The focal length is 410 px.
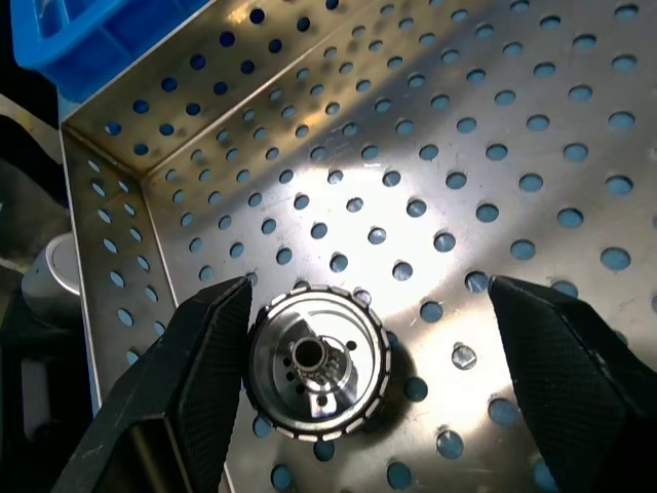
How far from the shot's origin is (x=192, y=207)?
0.174m

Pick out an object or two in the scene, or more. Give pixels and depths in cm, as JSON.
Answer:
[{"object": "roller", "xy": [317, 373], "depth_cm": 9.1}]

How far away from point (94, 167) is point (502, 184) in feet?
0.523

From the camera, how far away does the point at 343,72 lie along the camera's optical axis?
0.173 m

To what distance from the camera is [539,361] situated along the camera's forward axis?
8.0cm

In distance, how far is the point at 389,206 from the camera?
0.462ft

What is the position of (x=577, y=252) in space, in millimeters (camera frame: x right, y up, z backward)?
(71, -1, -112)

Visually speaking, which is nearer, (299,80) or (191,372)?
(191,372)

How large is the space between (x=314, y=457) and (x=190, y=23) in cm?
15.8

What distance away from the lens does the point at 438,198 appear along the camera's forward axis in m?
0.135

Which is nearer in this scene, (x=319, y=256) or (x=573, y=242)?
(x=573, y=242)

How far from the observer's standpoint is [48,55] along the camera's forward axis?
156 mm

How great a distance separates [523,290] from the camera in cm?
8.6

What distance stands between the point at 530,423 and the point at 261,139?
0.465ft

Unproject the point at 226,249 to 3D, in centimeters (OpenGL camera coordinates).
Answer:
(-3.8, -0.1, -15.9)

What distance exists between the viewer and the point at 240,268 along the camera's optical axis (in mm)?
153

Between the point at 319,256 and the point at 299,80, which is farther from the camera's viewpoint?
the point at 299,80

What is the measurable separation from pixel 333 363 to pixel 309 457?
4.1cm
